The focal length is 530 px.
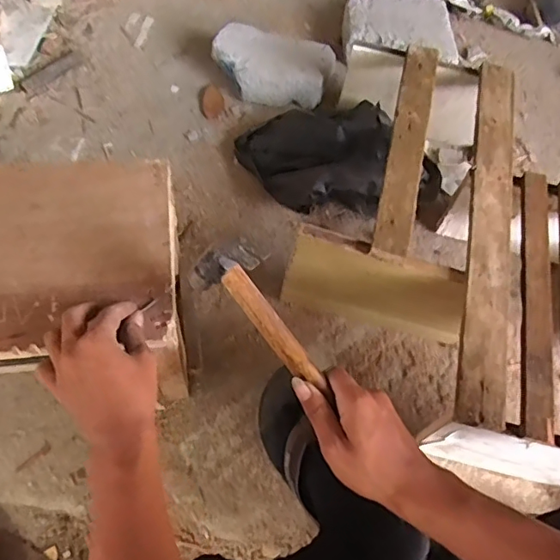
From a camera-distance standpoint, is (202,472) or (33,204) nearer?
(33,204)

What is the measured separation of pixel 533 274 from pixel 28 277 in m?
0.568

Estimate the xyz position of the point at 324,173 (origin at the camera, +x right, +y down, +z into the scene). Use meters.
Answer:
(0.063, -0.151, 0.759)

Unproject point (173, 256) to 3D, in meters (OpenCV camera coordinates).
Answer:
(-0.111, -0.024, 0.553)

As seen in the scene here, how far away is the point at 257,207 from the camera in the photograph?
85.0cm

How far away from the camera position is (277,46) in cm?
89.0

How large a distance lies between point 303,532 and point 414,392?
23.4 cm

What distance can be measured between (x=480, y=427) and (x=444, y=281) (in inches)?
6.94

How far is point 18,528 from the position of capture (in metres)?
0.640

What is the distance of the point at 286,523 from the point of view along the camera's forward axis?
65.0 cm

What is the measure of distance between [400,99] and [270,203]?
0.248 meters

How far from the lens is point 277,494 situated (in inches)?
25.94

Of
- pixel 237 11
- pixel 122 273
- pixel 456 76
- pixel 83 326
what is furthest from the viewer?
pixel 237 11

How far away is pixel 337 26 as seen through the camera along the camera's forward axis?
108.2cm

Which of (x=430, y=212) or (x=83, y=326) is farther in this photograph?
(x=430, y=212)

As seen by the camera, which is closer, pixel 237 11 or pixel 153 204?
pixel 153 204

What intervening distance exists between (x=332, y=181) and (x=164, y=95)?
0.381 metres

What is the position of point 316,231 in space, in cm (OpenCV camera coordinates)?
(4.4, -5.9, 64.6)

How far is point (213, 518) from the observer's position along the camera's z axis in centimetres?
64.6

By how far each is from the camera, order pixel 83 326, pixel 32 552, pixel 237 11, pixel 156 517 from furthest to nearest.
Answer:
pixel 237 11, pixel 32 552, pixel 83 326, pixel 156 517

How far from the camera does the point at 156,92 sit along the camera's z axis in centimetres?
94.5

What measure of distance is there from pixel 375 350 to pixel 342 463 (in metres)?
0.341

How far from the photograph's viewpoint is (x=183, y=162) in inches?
34.68
